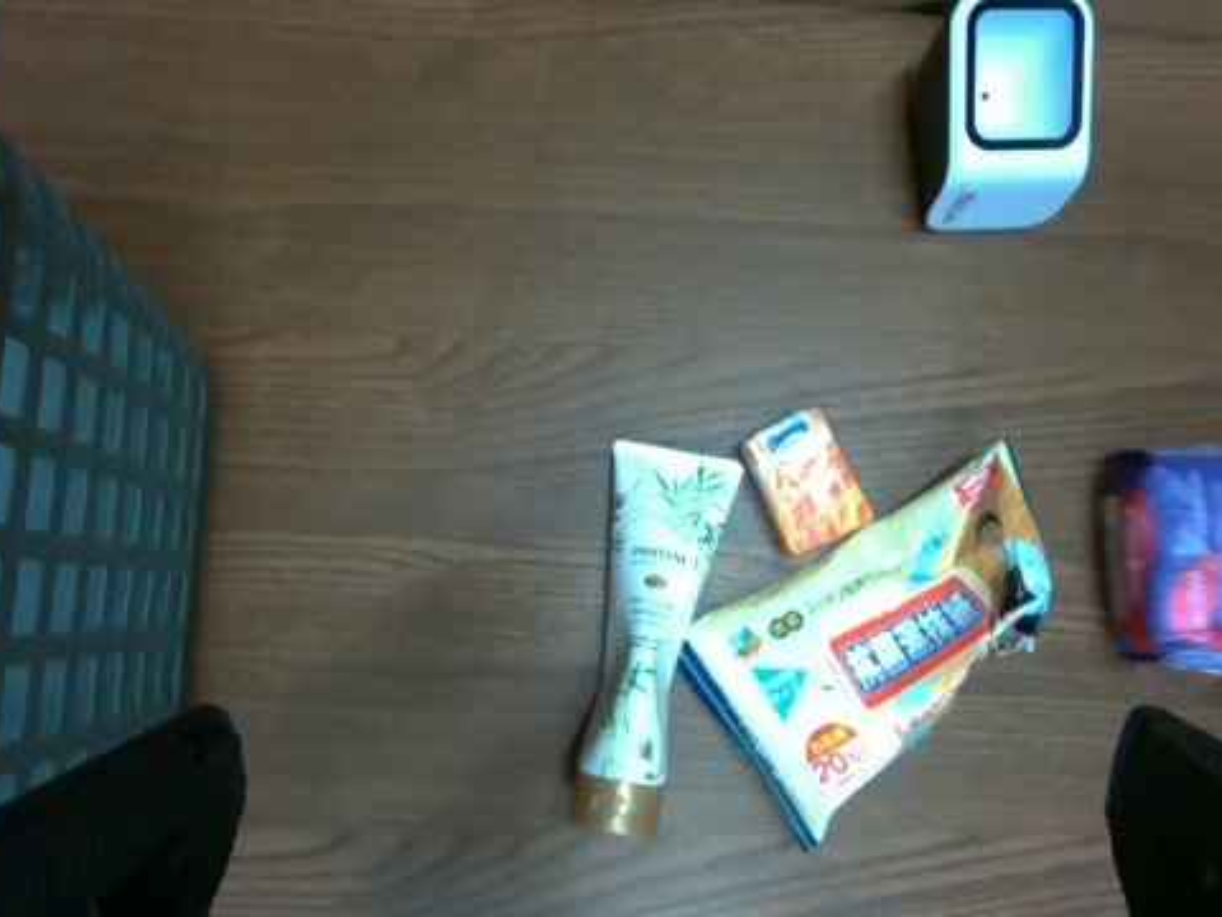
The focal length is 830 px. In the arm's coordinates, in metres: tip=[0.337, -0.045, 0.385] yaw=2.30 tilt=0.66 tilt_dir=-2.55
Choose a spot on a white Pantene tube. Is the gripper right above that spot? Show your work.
White Pantene tube: at (670, 485)
Spot straight below the gripper: (584, 650)
Error right in the image ≈ 0.047 m
Error up in the image ≈ 0.095 m
Image right, in the arm's axes = (cos(yaw), sin(yaw)) = (cos(2.30), sin(2.30)) = (-0.666, 0.746)
Image up, in the arm's axes = (-sin(yaw), cos(yaw)) = (-0.746, -0.666)
Move = error right · image right + error up · image up = 0.047 · (-0.666, 0.746) + 0.095 · (-0.746, -0.666) = (-0.102, -0.028) m
Goal = tip + move = (0.337, -0.045) + (-0.102, -0.028) = (0.235, -0.073) m
Length of the move = √((-0.102)² + (-0.028)²) = 0.106 m
Lined up (within 0.02 m)? 0.106 ≥ 0.02, so no
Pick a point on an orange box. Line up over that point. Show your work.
Orange box: at (795, 457)
Spot straight below the gripper: (584, 650)
Error right in the image ≈ 0.119 m
Error up in the image ≈ 0.112 m
Image right, in the arm's axes = (cos(yaw), sin(yaw)) = (cos(2.30), sin(2.30)) = (-0.666, 0.746)
Image up, in the arm's axes = (-sin(yaw), cos(yaw)) = (-0.746, -0.666)
Move = error right · image right + error up · image up = 0.119 · (-0.666, 0.746) + 0.112 · (-0.746, -0.666) = (-0.163, 0.014) m
Goal = tip + move = (0.337, -0.045) + (-0.163, 0.014) = (0.174, -0.031) m
Length of the move = √((-0.163)² + 0.014²) = 0.164 m
Lined up already (within 0.02 m)? 0.164 ≥ 0.02, so no
